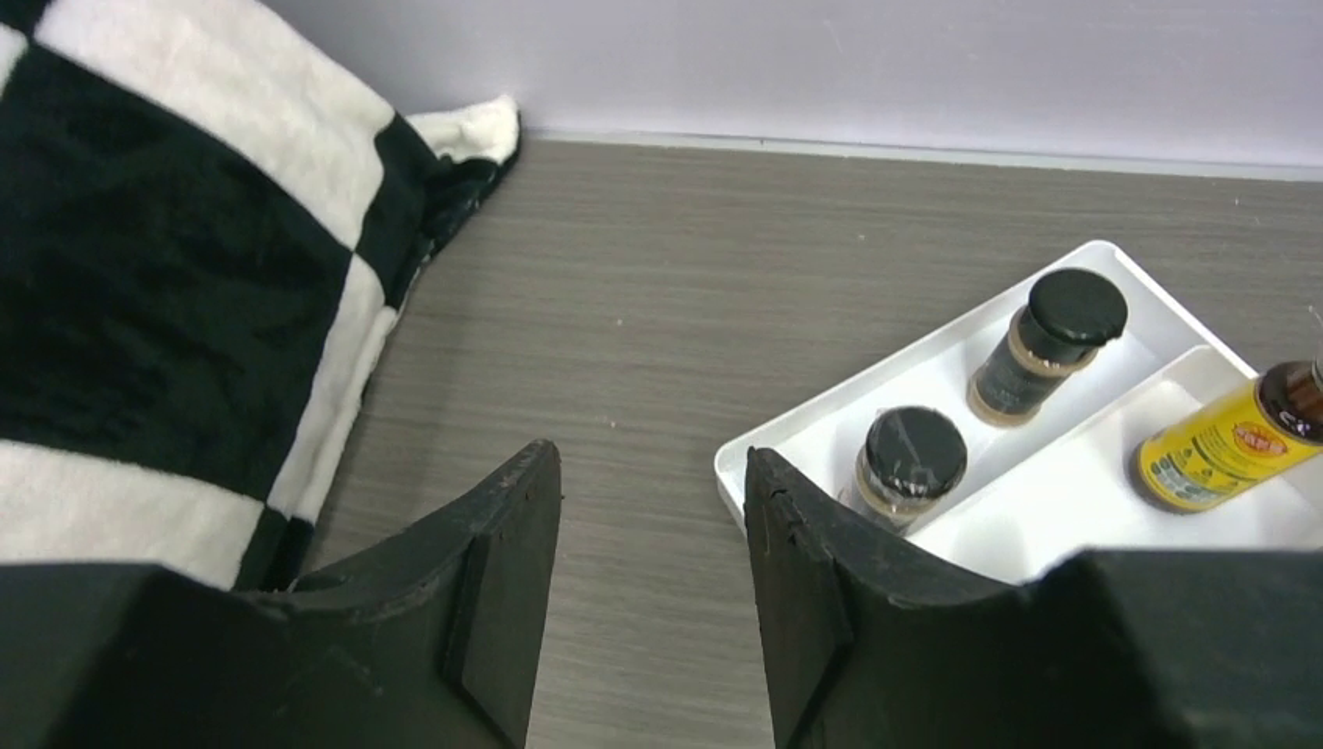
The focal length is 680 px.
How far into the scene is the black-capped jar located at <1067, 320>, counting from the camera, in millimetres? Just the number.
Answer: 297
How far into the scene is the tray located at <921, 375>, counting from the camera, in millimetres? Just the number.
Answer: 403
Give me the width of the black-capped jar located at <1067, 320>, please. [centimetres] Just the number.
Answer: 3.7
